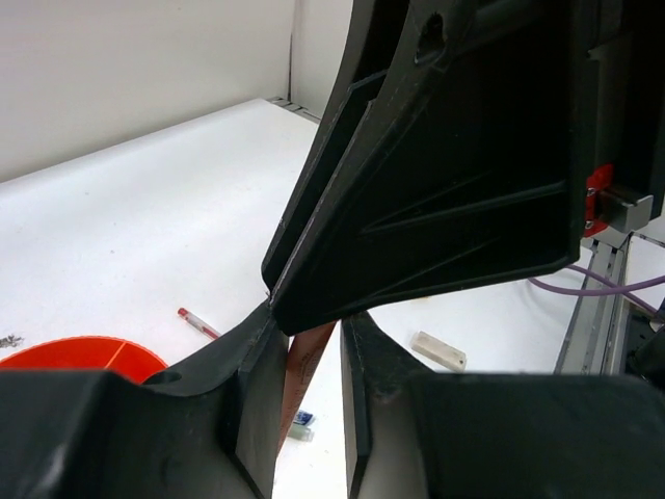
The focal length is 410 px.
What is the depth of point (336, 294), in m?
0.11
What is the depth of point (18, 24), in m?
0.47
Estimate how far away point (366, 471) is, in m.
0.07
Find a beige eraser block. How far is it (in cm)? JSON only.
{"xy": [430, 347], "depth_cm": 42.9}
